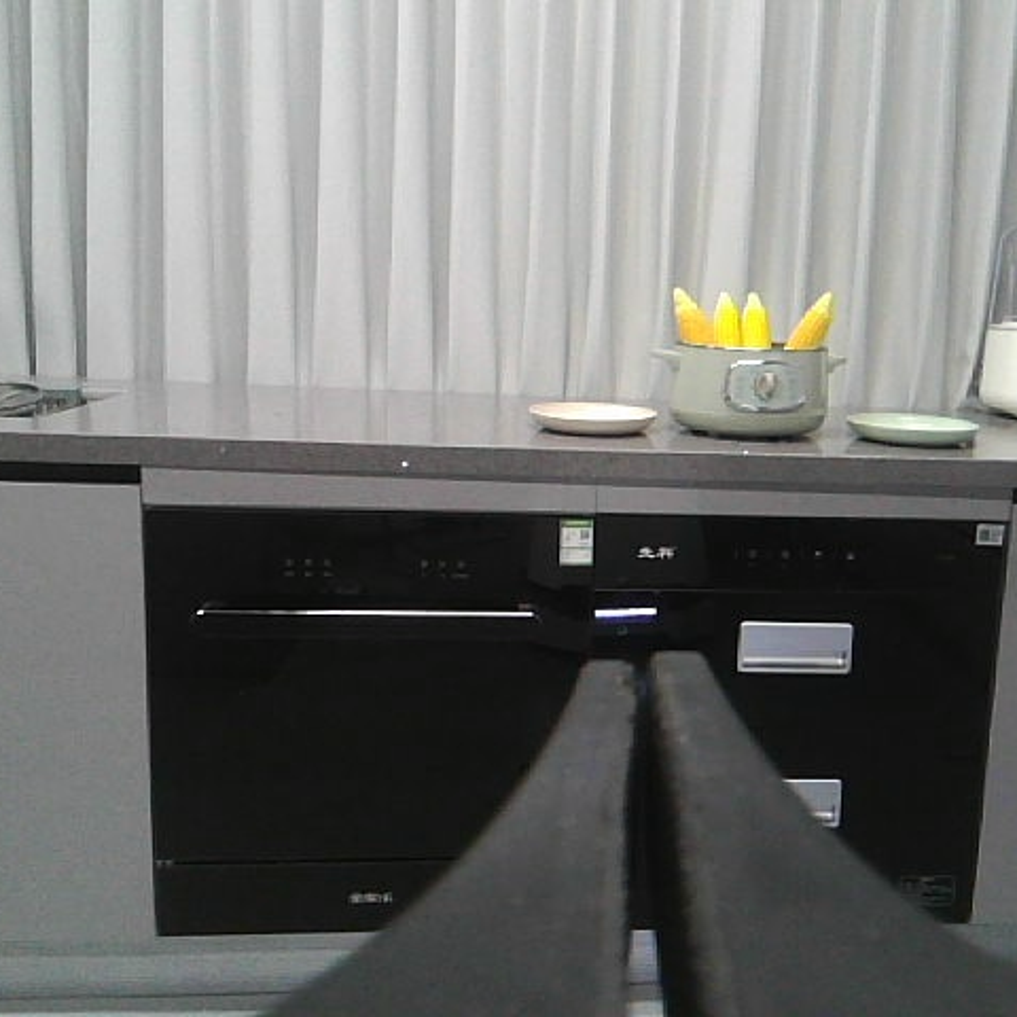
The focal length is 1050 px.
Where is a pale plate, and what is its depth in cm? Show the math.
Position in the image: (901, 429)
Edges: (848, 424), (972, 434)
Span in the image = sqrt((972 - 848)^2 + (434 - 424)^2) = 124 px
Physical span: about 18.1 cm
Distance from the camera = focal length * physical span / span in the image = 1050 * 18.1 / 124 = 153.3 cm
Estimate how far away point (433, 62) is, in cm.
191.2
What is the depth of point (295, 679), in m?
1.415
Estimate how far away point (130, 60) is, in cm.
187.4
